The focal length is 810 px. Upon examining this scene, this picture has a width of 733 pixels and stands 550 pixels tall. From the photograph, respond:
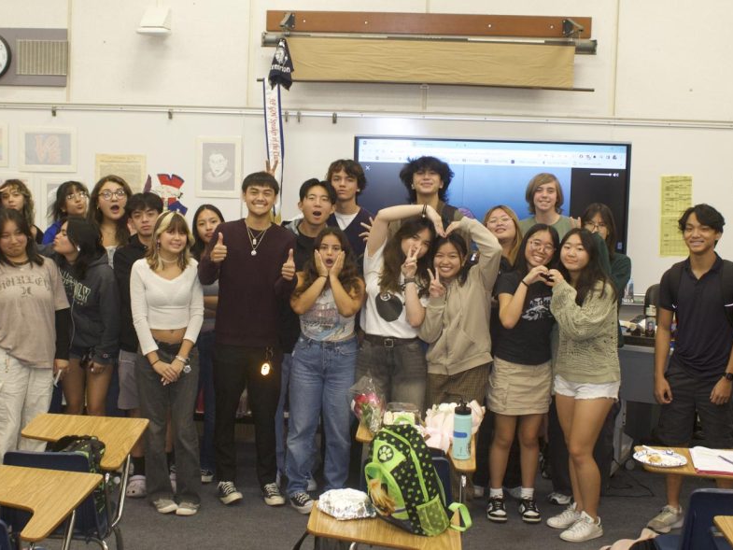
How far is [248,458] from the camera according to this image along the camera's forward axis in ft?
16.0

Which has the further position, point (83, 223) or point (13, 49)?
point (13, 49)

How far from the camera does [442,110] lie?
5.79 m

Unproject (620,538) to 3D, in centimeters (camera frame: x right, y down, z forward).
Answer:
(120, 125, 394)

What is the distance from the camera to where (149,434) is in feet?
12.8

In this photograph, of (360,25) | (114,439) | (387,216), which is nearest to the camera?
(114,439)

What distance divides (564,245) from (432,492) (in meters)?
1.71

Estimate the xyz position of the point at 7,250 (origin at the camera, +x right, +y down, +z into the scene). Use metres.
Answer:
(-1.71, -0.12, 3.77)

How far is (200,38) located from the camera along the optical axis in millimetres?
5750

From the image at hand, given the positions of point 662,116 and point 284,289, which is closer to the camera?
point 284,289

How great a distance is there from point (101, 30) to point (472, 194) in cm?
290

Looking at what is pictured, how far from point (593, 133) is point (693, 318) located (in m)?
2.20

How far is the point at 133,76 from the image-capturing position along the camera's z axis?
5757 millimetres

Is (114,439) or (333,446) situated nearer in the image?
(114,439)

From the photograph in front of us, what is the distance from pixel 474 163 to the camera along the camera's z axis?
575 cm

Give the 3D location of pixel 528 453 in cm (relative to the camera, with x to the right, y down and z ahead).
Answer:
(79, 87, 405)

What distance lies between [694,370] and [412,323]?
4.53ft

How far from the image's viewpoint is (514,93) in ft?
19.1

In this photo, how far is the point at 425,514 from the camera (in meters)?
2.40

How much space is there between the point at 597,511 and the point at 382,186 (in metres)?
2.63

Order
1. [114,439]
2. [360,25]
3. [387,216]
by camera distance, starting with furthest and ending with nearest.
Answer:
[360,25]
[387,216]
[114,439]

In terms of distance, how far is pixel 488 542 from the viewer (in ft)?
12.3

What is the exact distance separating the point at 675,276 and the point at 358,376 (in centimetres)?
163
